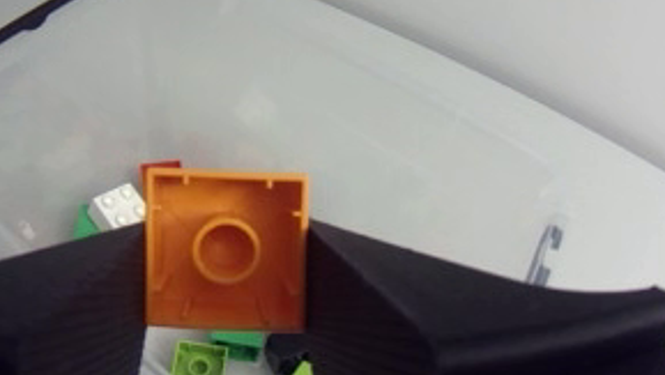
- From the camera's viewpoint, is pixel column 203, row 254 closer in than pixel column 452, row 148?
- yep
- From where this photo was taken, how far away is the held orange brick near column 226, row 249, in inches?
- ~3.9 in
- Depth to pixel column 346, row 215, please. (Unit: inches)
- ~13.2 in
